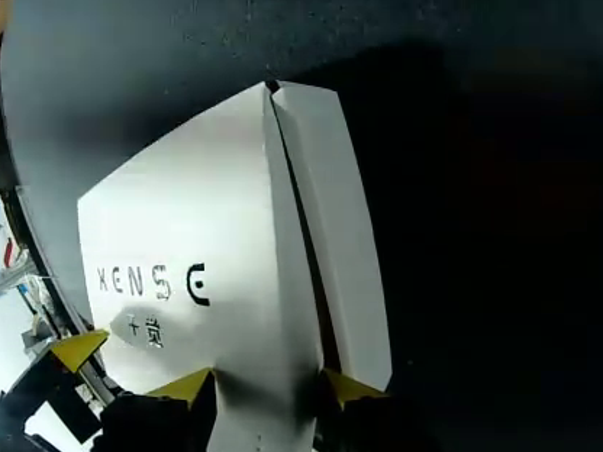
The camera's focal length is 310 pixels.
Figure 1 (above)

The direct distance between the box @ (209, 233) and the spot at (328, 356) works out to 57 mm.
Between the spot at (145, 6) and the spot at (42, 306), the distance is 1442 mm.
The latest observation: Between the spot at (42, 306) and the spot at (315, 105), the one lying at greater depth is the spot at (42, 306).
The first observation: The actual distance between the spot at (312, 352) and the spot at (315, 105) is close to 79 mm.
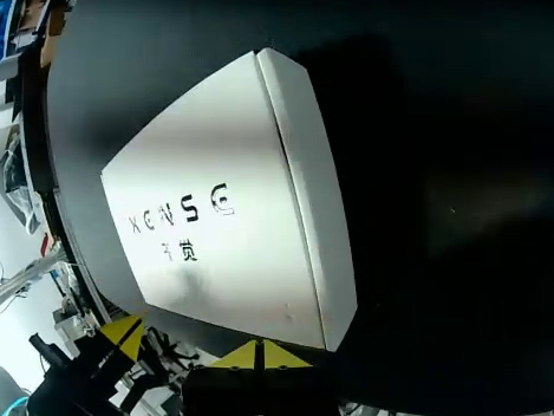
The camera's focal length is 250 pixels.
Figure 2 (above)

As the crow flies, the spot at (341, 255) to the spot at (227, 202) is 57 mm.
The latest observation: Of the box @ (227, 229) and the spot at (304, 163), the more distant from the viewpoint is the box @ (227, 229).
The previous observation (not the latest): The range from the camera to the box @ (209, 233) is 95 mm.
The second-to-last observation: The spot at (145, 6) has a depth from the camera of 134 mm.
